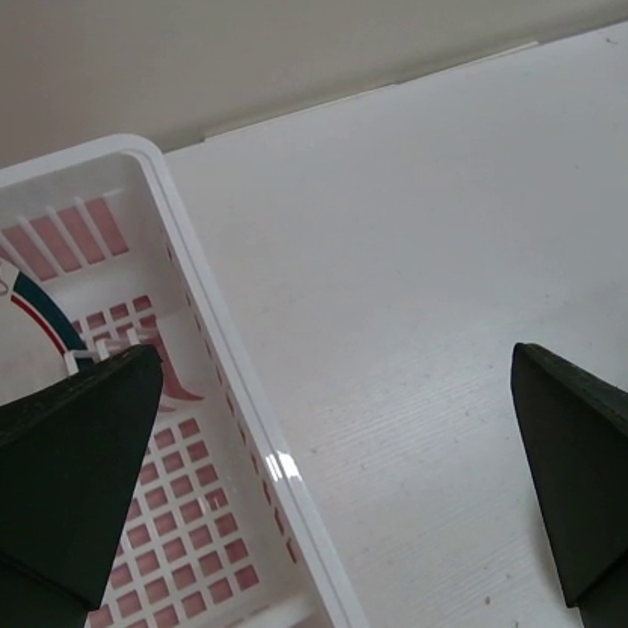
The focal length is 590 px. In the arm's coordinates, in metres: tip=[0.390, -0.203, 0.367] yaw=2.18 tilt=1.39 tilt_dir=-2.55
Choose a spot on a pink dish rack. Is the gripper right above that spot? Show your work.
Pink dish rack: at (227, 562)
Spot straight below the gripper: (311, 494)
Offset right in the picture ≈ -0.057 m
Offset up in the picture ≈ -0.026 m
Picture right, in the arm's axes = (cos(yaw), sin(yaw)) = (cos(2.18), sin(2.18)) = (-0.572, 0.820)
Picture up, in the arm's axes = (-sin(yaw), cos(yaw)) = (-0.820, -0.572)
Move = offset right × picture right + offset up × picture up = -0.057 × (-0.572, 0.820) + (-0.026) × (-0.820, -0.572) = (0.054, -0.032) m
Goal = tip + move = (0.390, -0.203) + (0.054, -0.032) = (0.444, -0.235) m
Length of the move = √(0.054² + (-0.032)²) = 0.063 m
Lined up (within 0.02 m)? 0.063 ≥ 0.02, so no
